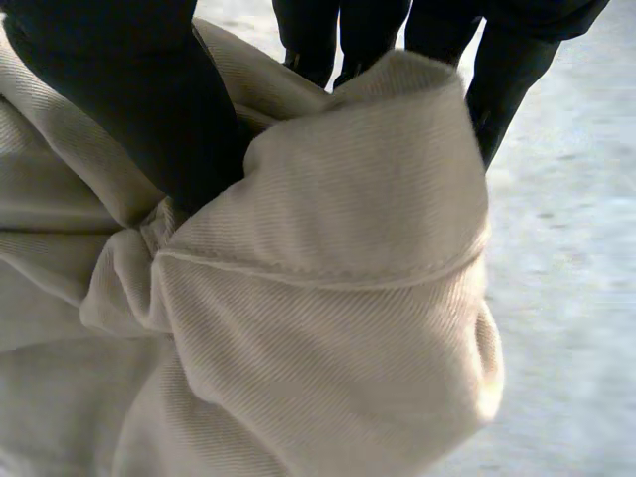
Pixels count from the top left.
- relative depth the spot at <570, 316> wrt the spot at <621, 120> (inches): -6.1
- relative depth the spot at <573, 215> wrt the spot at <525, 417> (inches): 5.0
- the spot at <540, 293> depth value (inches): 23.0
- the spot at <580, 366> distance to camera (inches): 21.6
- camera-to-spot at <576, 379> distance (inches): 21.3
